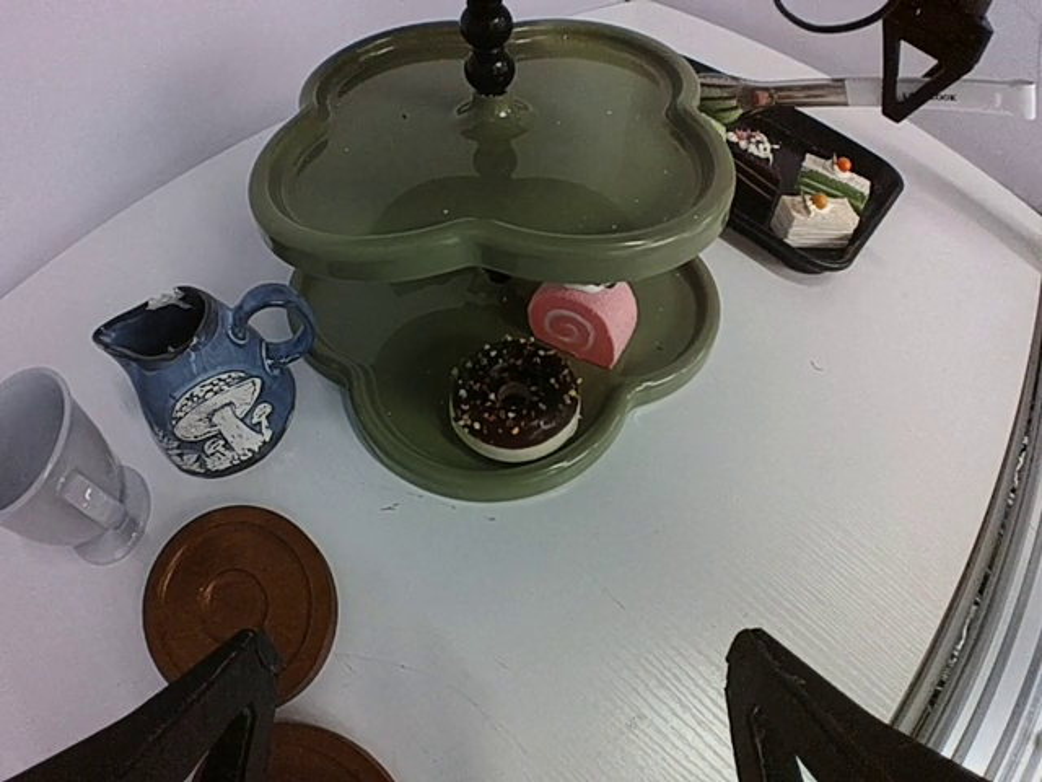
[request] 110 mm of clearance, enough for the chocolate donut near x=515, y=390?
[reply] yes
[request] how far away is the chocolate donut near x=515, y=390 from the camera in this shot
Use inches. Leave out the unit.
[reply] 11.1
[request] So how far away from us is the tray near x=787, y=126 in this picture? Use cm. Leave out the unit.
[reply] 50.0
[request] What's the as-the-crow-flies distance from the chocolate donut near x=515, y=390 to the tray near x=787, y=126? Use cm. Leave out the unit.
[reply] 46.3
